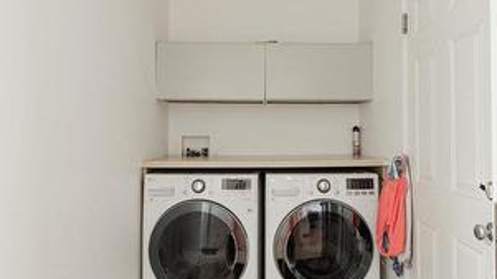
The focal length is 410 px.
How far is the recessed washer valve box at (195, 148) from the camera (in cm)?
316.0
